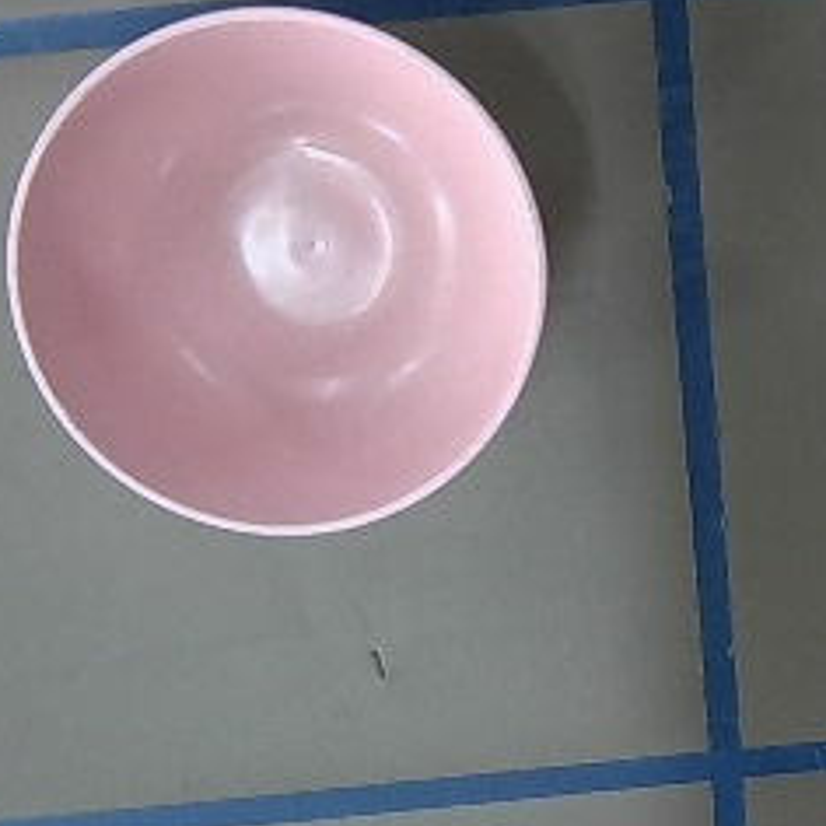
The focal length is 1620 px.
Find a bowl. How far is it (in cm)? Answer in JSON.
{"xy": [278, 239], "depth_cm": 45.0}
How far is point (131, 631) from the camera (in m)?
0.483
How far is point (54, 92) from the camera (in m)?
0.449
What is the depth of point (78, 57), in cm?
44.7
